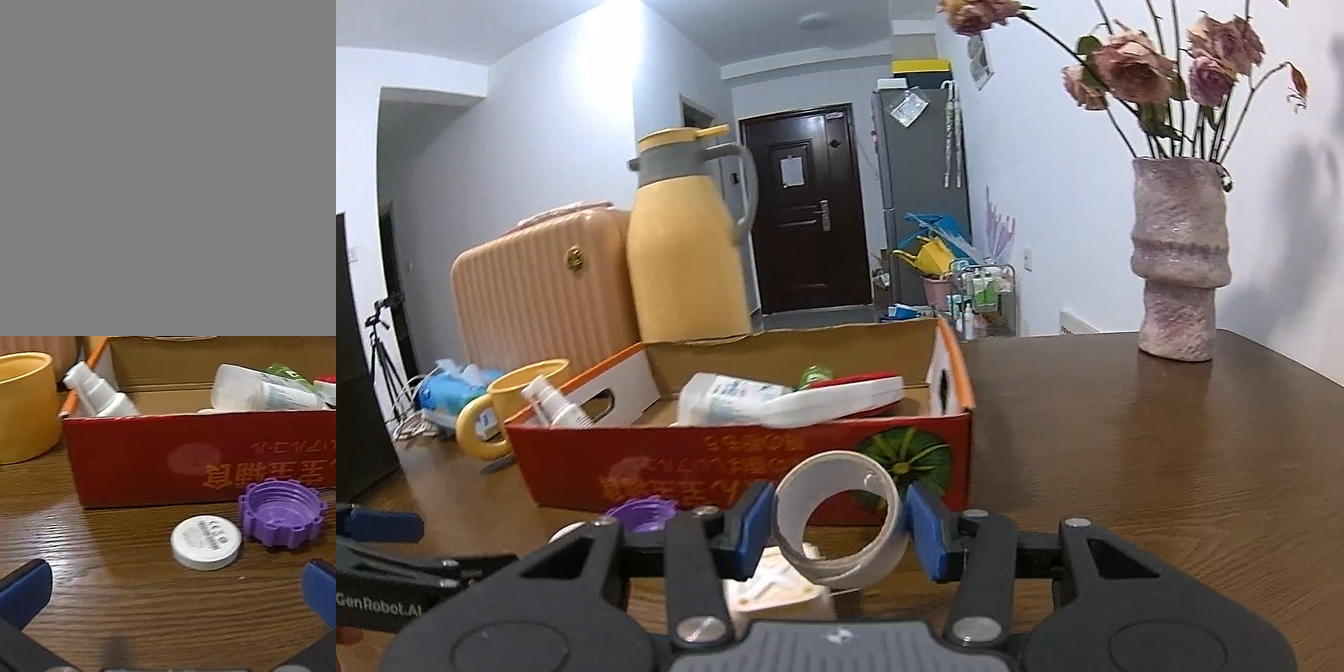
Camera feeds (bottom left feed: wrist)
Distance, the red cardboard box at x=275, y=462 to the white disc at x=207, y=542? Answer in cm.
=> 7.2 centimetres
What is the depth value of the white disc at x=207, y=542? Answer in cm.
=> 22.7 centimetres
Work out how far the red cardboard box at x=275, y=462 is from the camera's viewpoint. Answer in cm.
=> 24.9 centimetres
